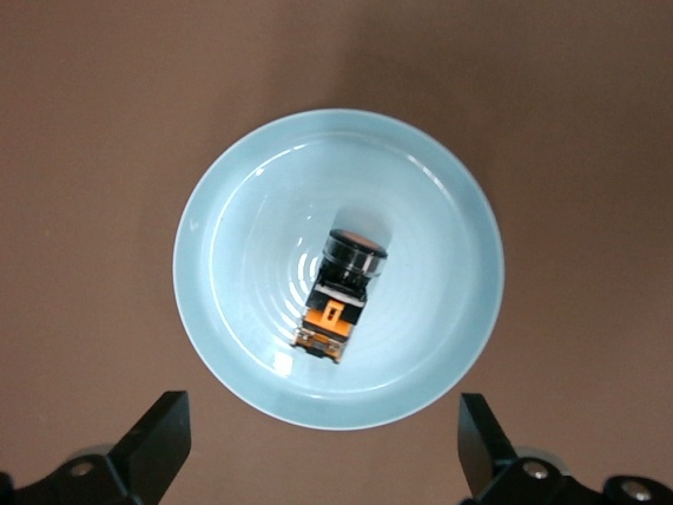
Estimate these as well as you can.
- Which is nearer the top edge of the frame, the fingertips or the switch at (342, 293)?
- The switch at (342, 293).
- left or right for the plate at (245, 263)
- Left.
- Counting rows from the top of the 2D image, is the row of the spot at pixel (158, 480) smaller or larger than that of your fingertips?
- Larger.
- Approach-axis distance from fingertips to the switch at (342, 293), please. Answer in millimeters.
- 77 millimeters.
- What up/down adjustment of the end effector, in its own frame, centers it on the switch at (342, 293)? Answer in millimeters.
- Up 31 millimeters.
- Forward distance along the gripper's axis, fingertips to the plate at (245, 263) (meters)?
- 0.11 meters.
